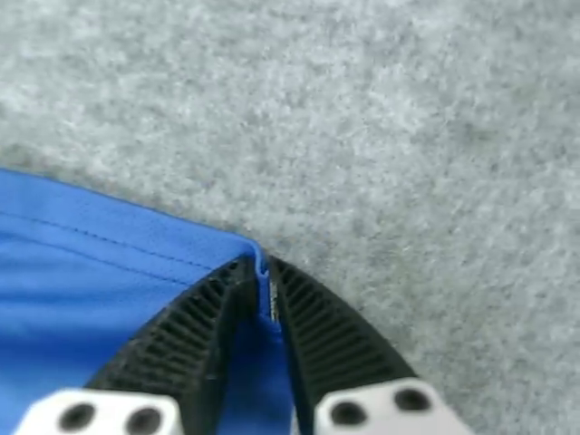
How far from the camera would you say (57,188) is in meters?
0.113

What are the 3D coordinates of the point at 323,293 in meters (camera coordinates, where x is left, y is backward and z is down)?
(-0.010, -0.109, 0.021)

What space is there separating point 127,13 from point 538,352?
6.26 inches

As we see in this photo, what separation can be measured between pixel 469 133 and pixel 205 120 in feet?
0.245

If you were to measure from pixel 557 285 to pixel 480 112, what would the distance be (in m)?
0.061

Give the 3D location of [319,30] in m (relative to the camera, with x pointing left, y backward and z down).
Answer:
(-0.009, -0.110, -0.048)

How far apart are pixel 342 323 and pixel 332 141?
0.163ft

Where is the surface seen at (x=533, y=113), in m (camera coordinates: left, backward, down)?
(-0.071, -0.117, -0.028)

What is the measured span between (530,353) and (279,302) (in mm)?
87

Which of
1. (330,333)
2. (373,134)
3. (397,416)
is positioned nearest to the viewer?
(397,416)

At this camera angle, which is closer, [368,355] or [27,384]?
[368,355]

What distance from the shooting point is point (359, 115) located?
115mm

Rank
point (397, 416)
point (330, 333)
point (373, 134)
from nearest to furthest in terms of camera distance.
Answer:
point (397, 416)
point (330, 333)
point (373, 134)

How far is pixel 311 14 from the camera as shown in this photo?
0.109 m

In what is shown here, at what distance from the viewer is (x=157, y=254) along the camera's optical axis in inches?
4.61

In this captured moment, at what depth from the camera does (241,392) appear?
0.125 metres

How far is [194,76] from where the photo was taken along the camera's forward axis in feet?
0.365

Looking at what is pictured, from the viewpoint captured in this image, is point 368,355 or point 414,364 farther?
point 414,364

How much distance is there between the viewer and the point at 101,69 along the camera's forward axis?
110 mm

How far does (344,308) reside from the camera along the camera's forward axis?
0.104 metres

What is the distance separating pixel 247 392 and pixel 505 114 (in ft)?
0.363

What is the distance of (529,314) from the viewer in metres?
0.131
